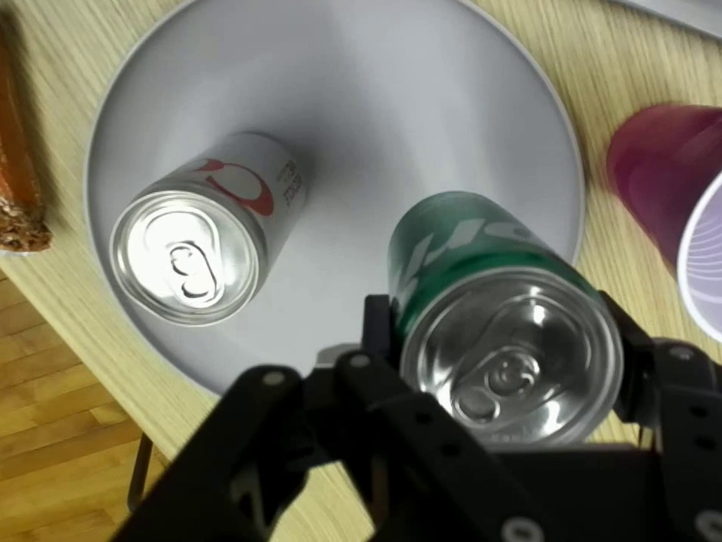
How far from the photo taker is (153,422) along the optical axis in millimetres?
374

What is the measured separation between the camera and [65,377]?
1318 millimetres

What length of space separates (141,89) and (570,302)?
238 millimetres

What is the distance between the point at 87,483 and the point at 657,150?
1605 mm

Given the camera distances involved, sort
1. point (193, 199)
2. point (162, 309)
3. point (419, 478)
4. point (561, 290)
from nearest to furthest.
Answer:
point (419, 478)
point (561, 290)
point (193, 199)
point (162, 309)

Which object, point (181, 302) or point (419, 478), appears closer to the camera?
point (419, 478)

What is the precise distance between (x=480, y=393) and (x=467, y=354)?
0.011m

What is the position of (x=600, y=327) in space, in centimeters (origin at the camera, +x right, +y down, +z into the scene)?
(5.8, 1.4, 13.2)

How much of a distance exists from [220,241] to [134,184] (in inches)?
4.91

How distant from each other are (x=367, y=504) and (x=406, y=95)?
214 mm

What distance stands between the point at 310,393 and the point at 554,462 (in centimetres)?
5.3

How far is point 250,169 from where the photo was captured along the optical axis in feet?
0.767

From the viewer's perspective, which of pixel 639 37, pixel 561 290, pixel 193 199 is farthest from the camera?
pixel 639 37

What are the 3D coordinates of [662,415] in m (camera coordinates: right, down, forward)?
(0.053, 0.026, 0.095)

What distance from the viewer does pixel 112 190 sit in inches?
11.76

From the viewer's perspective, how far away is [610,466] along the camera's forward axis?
93mm

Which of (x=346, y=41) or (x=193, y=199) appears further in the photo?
(x=346, y=41)

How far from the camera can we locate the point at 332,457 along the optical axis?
0.122m

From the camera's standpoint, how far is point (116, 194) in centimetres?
30.0

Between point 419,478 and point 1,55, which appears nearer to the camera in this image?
point 419,478

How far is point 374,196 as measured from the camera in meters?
0.301

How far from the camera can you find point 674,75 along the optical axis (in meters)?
0.270

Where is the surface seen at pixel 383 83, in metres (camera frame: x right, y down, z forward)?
(0.012, -0.094, 0.275)
